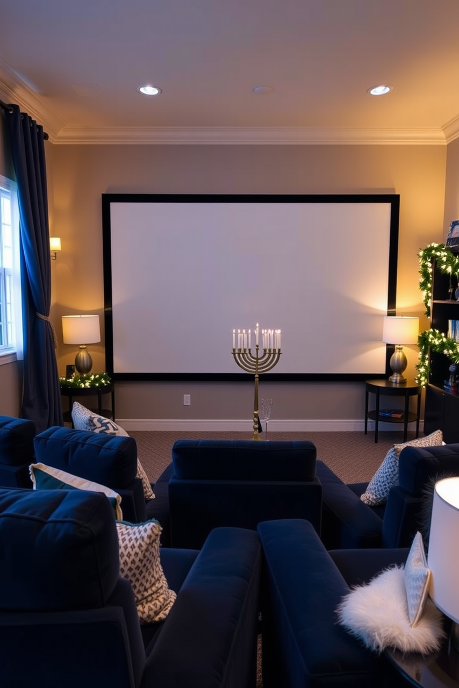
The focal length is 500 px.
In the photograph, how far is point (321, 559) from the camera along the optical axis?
1577 mm

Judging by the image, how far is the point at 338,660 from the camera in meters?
1.12

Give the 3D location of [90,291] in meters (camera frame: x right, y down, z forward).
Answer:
(-1.50, -0.57, 5.42)

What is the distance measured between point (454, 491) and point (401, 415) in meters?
4.05

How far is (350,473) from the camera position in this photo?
4.21 metres

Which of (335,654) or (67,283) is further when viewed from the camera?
(67,283)

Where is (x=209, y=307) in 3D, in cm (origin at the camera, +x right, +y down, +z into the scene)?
(-22, -40, 538)

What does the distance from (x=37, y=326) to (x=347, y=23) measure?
342cm

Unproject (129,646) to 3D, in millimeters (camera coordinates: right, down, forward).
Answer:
(-194, 588, 966)

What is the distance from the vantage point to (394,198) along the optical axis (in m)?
5.24

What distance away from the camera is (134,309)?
5.41 meters

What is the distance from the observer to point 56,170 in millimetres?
5295

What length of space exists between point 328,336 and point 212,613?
4353 millimetres

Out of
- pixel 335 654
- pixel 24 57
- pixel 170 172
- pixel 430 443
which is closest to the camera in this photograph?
pixel 335 654

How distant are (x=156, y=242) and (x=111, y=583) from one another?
4.63 m

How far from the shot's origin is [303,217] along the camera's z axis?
527 cm

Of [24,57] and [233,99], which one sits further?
[233,99]

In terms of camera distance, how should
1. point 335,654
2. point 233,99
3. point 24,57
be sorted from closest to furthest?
point 335,654 < point 24,57 < point 233,99

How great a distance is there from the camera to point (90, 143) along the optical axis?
5.25m

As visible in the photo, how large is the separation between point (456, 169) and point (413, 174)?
16.9 inches

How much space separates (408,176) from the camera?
17.2 ft

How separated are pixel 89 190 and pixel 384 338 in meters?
3.45

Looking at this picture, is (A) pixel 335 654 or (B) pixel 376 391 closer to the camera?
(A) pixel 335 654
